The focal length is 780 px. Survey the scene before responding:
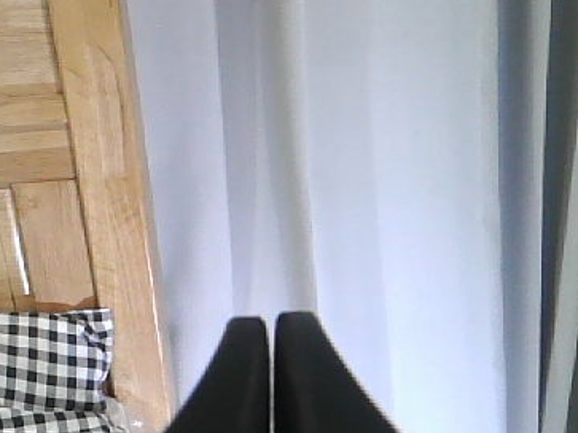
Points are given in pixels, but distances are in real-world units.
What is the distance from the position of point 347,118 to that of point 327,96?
4.0cm

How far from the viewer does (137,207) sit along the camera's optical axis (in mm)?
772

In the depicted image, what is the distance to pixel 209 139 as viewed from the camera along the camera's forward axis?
892mm

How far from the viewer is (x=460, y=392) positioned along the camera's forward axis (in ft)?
3.235

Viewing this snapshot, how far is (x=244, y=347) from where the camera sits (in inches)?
4.19

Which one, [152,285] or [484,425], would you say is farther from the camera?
[484,425]

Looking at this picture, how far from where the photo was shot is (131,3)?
0.829 metres

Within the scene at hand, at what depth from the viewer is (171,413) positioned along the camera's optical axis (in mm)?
883

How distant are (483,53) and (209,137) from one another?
0.315 meters

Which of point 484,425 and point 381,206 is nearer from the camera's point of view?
point 381,206

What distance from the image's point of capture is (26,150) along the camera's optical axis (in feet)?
2.467

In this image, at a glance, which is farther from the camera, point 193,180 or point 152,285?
point 193,180

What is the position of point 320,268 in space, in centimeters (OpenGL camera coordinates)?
(3.6, -5.8, -89.4)

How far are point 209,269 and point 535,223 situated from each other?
1.374 ft

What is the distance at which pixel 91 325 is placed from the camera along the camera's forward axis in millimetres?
813

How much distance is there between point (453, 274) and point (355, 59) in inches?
11.05

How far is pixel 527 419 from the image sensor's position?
3.750 ft

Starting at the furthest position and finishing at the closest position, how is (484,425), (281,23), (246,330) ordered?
1. (484,425)
2. (281,23)
3. (246,330)

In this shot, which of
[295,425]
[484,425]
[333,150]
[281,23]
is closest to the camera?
[295,425]

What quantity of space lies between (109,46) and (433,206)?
0.410 meters

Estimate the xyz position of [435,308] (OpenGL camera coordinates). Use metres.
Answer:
(0.173, -0.108, -0.949)

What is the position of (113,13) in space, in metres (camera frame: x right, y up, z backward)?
(-0.157, 0.182, -0.698)

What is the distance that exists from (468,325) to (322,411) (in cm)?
90.2
